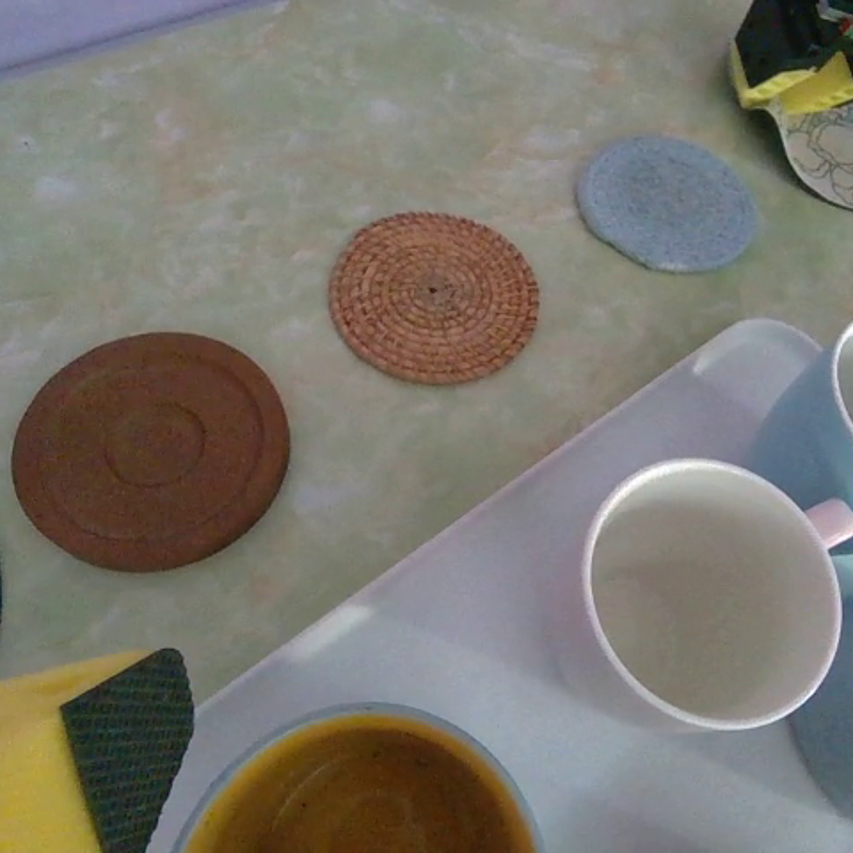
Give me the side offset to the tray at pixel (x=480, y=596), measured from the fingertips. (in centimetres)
1.9 to the left
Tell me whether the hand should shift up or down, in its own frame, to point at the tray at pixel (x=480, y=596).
down
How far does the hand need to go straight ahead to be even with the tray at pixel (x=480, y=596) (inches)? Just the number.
6.1
